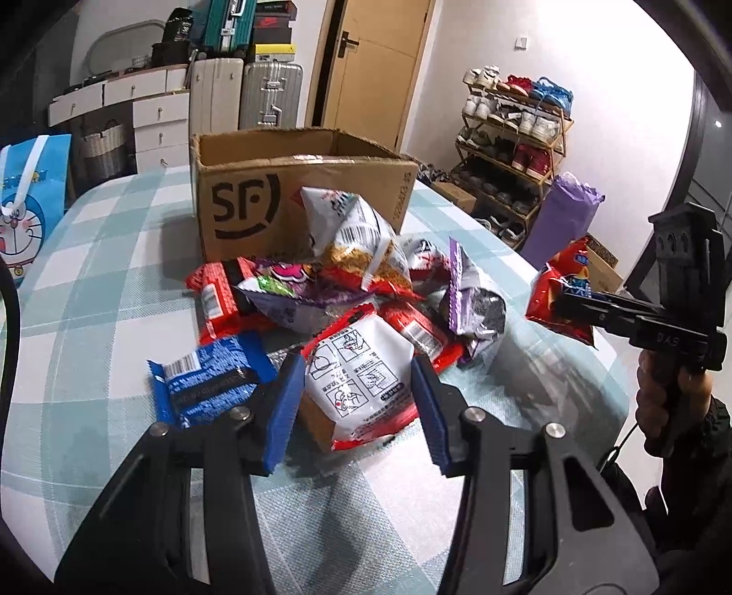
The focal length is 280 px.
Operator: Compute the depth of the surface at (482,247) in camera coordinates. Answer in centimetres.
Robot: Approx. 47.4 cm
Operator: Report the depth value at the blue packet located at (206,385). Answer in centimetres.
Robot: Approx. 17.5 cm
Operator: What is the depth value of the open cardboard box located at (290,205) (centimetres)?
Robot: Approx. 28.3 cm
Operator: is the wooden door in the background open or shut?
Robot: it looks shut.
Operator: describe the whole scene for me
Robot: a pile of colorful snack packets sits on a table with a checkered cloth, in front of a brown cardboard box marked sf. black gripper jaws with blue pads are around a white and red packet, and on the right a hand holds another black gripper device next to a red packet. behind the table there are suitcases, white drawers, a wooden door and a rack full of shoes.
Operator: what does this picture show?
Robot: a gripper with blue pads at a white and red packet among other snack packets on a checkered tablecloth, with a cardboard box behind them.
